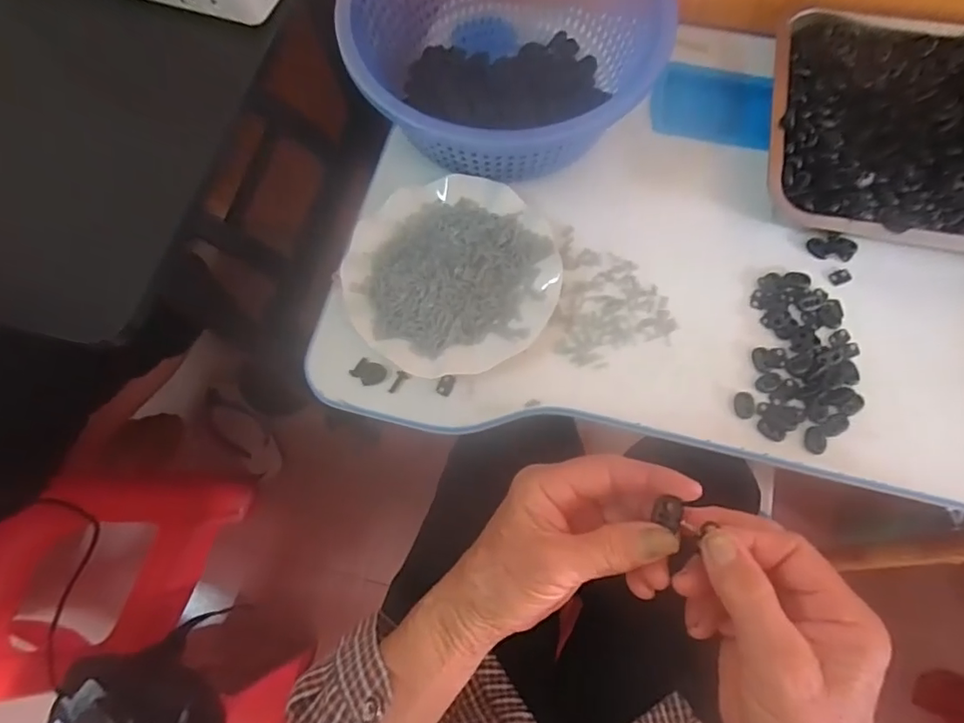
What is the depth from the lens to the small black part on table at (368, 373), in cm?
45.8
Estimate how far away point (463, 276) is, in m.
0.45
